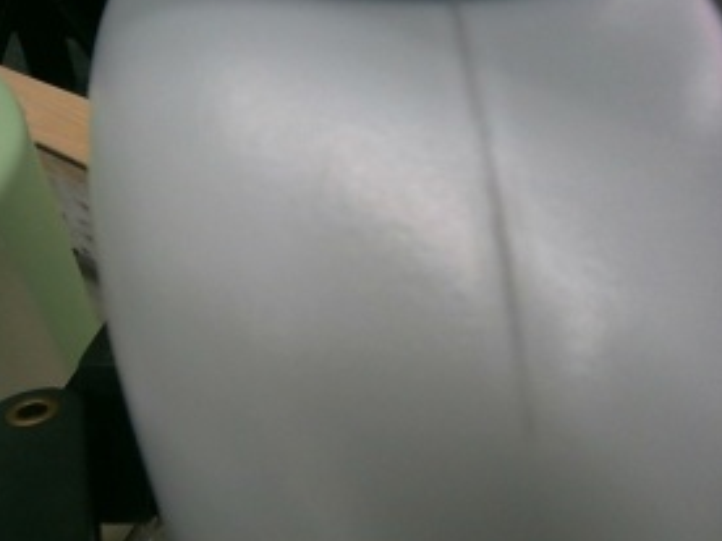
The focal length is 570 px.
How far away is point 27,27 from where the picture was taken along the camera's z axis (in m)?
1.220

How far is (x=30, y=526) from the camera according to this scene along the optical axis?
52 millimetres

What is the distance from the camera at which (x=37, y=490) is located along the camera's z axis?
0.057m

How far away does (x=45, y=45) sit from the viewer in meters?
1.259

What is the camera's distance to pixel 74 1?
3.884 feet

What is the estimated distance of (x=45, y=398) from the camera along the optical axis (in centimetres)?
7.1

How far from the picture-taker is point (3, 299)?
0.322 ft
